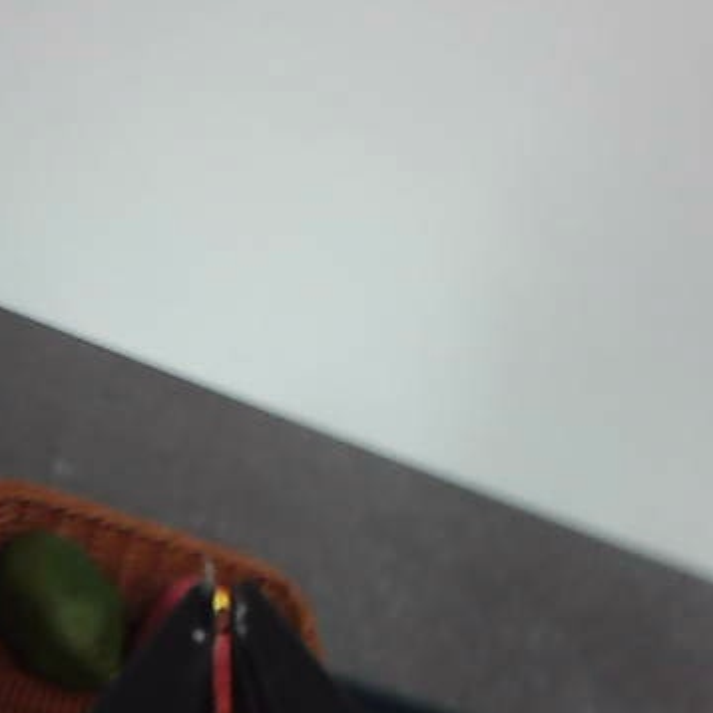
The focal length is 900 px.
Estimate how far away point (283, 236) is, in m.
0.76
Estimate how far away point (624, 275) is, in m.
0.80
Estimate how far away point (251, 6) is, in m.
0.66
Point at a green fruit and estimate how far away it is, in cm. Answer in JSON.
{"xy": [56, 612], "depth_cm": 42.4}
